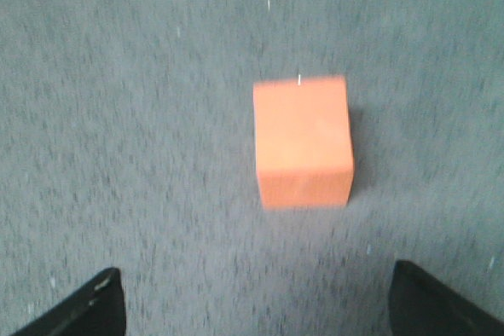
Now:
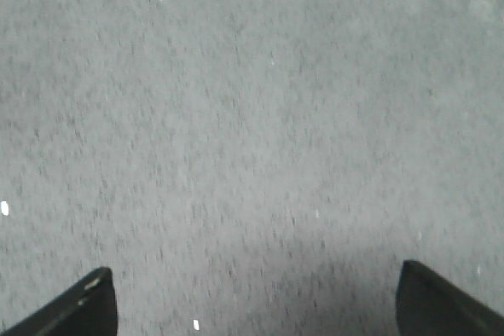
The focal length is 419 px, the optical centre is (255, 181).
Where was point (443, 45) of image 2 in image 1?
[489, 28]
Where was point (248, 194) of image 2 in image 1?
[287, 231]
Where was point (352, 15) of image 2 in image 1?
[380, 12]
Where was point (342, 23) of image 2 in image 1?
[369, 23]
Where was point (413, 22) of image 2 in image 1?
[450, 7]
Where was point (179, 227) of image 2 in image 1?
[219, 277]
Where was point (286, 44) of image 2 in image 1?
[310, 58]
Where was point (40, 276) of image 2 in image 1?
out of view
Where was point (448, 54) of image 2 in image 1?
[497, 37]
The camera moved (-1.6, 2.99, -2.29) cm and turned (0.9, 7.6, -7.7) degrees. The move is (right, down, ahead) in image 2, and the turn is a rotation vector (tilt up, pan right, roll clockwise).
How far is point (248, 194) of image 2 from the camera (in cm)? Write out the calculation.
Match in image 1: (287, 231)
Lens distortion: small
Without the rotation = (287, 231) rotated by (-0.9, -7.6, 7.7) degrees = (224, 238)
Disparity in y = 238 - 194 = 44 px
Pixels from centre = 238 - 181 = 57 px
Depth = (focal length · move down - pixels from centre · move ahead) / disparity = (419 · 2.99 - 57 · (-2.29)) / 44 = (1252.81 - (-130.53)) / 44 = 1383.34 / 44 = 31.4 cm
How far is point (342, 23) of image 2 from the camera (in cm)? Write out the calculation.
Match in image 1: (369, 23)
Lens distortion: small
Without the rotation = (369, 23) rotated by (-0.9, -7.6, 7.7) degrees = (330, 47)
Disparity in y = 47 - 23 = 24 px
Pixels from centre = 47 - 181 = -134 px
Depth = (focal length · move down - pixels from centre · move ahead) / disparity = (419 · 2.99 - (-134) · (-2.29)) / 24 = (1252.81 - 306.86) / 24 = 945.95 / 24 = 39.4 cm
